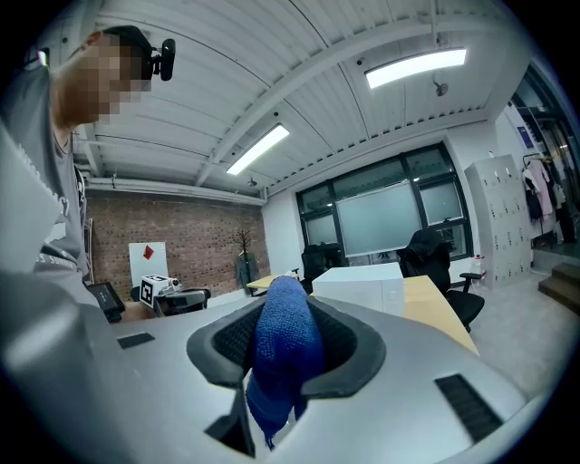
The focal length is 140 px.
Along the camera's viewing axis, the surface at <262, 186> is 3700 millimetres out.
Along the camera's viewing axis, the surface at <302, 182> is 3261 millimetres out.
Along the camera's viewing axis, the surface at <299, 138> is 2050 millimetres out.
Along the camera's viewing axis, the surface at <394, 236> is 2355 millimetres out.
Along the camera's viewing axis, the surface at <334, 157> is 2634 millimetres out.
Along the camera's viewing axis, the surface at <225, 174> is 2722 millimetres out.
